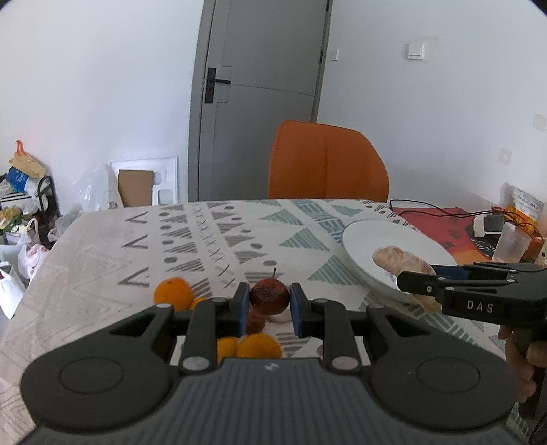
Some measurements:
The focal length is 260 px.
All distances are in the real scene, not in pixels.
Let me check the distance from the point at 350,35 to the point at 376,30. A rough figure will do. 0.25 m
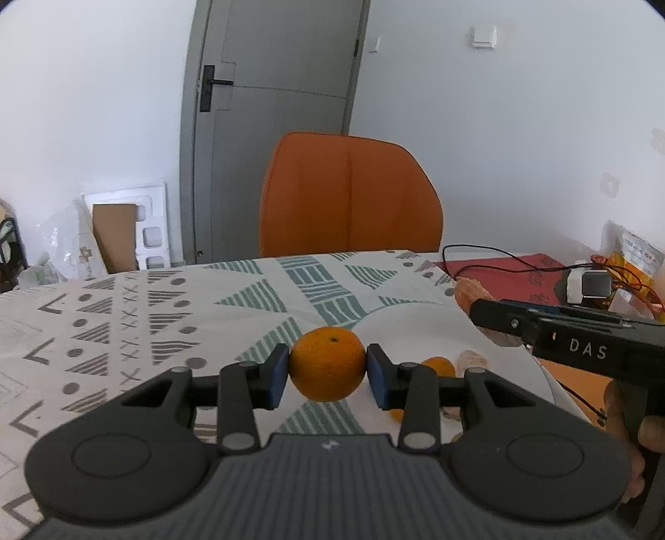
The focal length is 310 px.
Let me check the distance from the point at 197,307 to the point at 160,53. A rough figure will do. 1.41 m
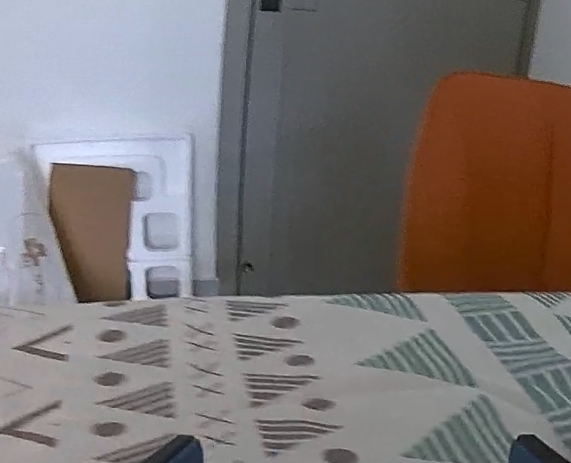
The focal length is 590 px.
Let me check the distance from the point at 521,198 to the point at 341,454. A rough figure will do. 0.53 m
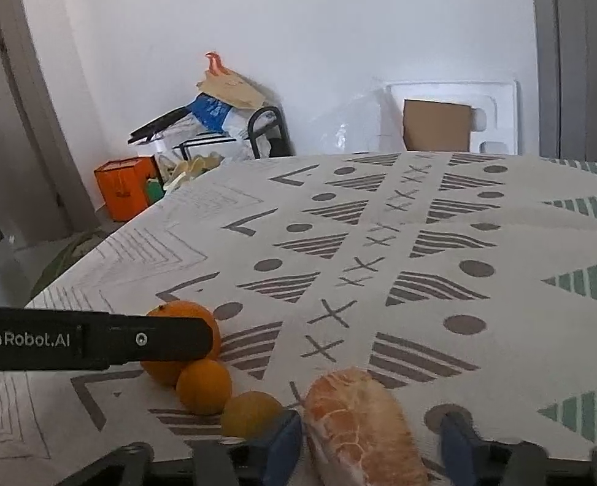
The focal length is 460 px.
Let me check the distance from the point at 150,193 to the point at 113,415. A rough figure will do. 2.19 m
